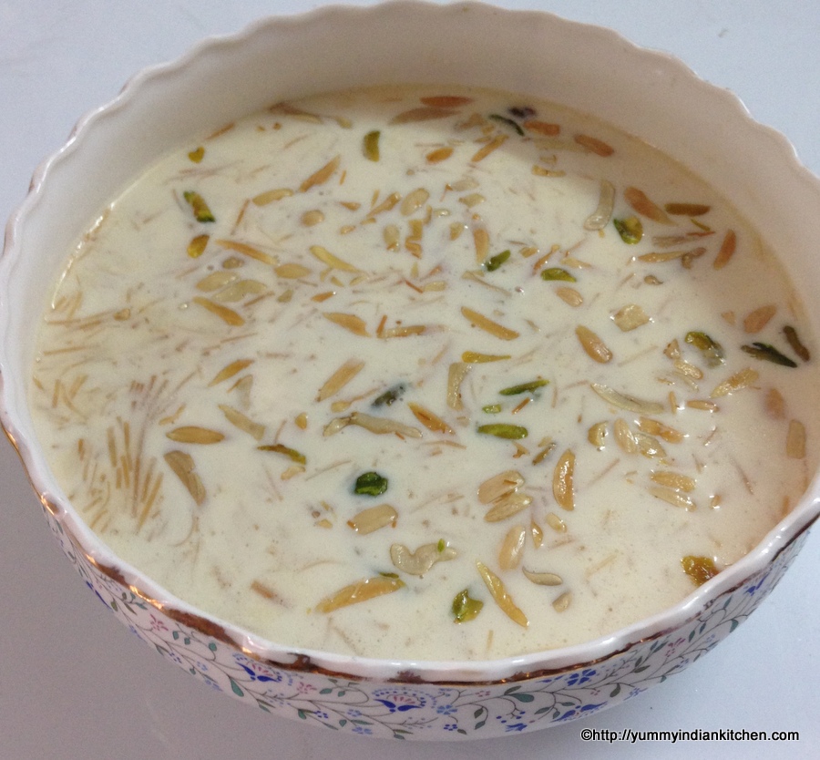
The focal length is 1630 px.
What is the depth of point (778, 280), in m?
0.416
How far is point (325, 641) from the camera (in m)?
0.349
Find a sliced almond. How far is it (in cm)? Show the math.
Pixel: (360, 592)
Endpoints: (315, 607), (401, 580)
Span in the image = sqrt((401 - 315)^2 + (607 - 580)^2) = 90 px
True span ≈ 2.0 cm
Distance = focal length * true span / span in the image = 1630 * 2.0 / 90 = 36.2 cm
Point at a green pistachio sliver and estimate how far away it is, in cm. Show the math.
Pixel: (768, 354)
Endpoints: (742, 345), (796, 364)
Span in the image = sqrt((796 - 742)^2 + (364 - 345)^2) = 57 px
True span ≈ 1.4 cm
Distance = focal length * true span / span in the image = 1630 * 1.4 / 57 = 40.0 cm
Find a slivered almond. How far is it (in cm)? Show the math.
Pixel: (372, 426)
Endpoints: (330, 422), (420, 430)
Span in the image = sqrt((420 - 330)^2 + (430 - 422)^2) = 90 px
True span ≈ 2.1 cm
Distance = focal length * true span / span in the image = 1630 * 2.1 / 90 = 38.0 cm
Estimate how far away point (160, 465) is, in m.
0.375
